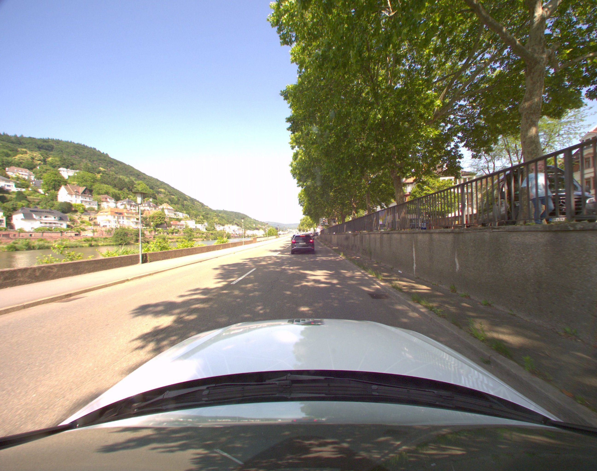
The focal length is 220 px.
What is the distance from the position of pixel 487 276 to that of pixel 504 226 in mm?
1009

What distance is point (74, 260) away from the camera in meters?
10.9

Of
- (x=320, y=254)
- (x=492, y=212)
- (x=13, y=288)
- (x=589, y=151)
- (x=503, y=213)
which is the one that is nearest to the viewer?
(x=589, y=151)

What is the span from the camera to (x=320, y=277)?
793cm

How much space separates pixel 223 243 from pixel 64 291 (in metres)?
20.6

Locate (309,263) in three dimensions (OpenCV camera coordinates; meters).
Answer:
(0.34, 1.49, 11.30)

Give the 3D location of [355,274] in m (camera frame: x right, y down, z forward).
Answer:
(2.03, 1.50, 8.52)

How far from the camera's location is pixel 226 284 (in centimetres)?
693

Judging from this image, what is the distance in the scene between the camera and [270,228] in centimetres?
7405

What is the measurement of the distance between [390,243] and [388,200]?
78.6ft

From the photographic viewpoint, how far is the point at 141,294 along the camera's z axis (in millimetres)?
6199

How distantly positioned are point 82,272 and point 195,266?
14.7 ft

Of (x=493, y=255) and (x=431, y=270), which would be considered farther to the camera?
(x=431, y=270)

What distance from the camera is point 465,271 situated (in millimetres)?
4725

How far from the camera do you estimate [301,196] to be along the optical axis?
53747mm

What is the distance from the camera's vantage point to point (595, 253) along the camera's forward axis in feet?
8.49

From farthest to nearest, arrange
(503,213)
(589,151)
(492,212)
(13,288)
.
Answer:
(13,288), (492,212), (503,213), (589,151)

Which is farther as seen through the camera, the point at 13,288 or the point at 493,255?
the point at 13,288

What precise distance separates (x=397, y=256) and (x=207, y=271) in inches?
314

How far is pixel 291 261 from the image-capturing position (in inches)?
489

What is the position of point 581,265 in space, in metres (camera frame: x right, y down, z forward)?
(3.37, 0.37, 2.70)

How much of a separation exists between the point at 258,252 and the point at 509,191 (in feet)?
59.3

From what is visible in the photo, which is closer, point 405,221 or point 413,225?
point 413,225
